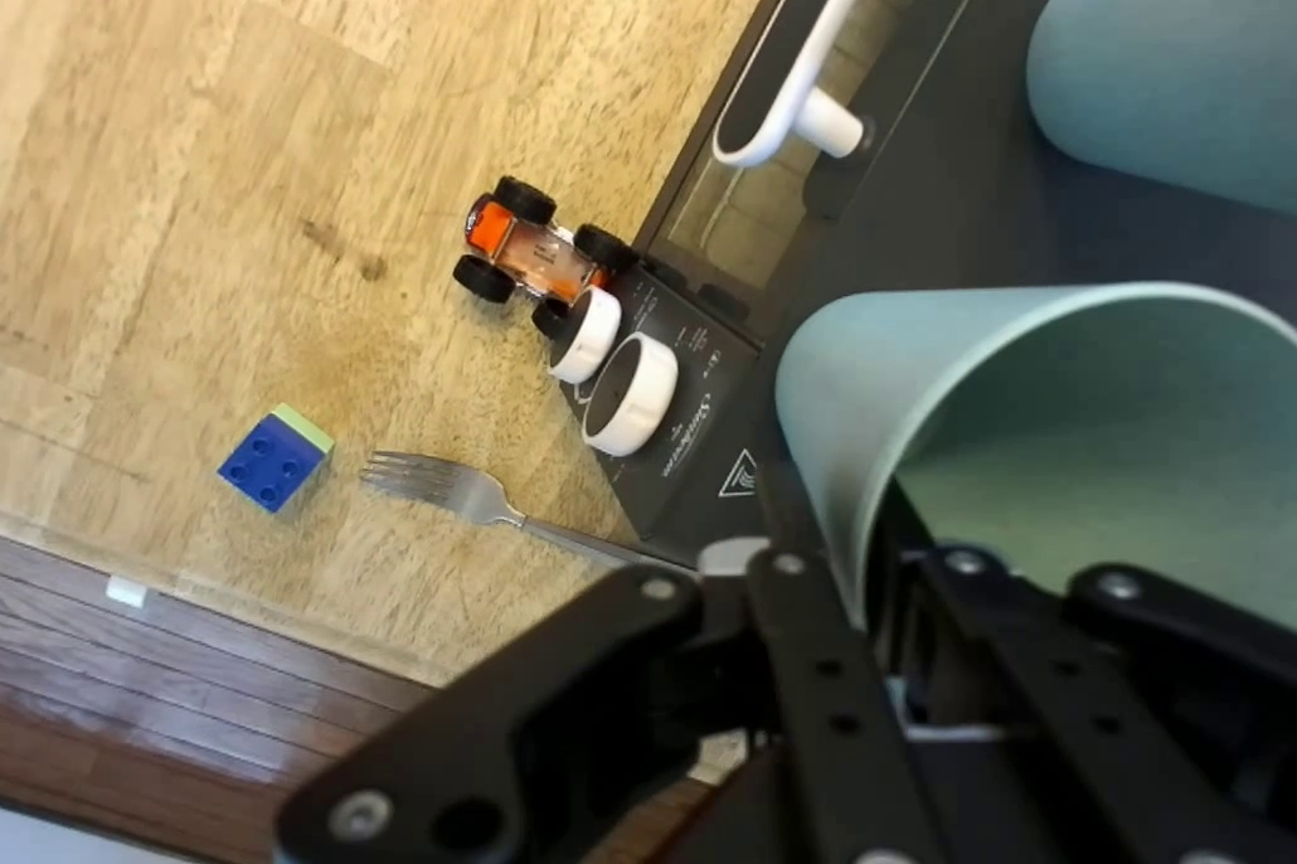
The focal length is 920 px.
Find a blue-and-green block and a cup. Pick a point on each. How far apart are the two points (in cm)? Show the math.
Blue-and-green block: at (282, 450), depth ≈ 41.8 cm
Cup: at (1111, 421), depth ≈ 20.1 cm
Offset across the image ≈ 27.0 cm
Depth offset = 41.8 - 20.1 = 21.7 cm
Distance = sqrt(offset across the image^2 + depth offset^2) = sqrt(27.0^2 + 21.7^2) = 34.6 cm
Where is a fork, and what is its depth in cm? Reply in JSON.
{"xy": [422, 477], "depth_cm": 46.5}
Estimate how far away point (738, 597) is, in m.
0.13
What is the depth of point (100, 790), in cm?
146.6
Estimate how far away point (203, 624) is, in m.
1.42
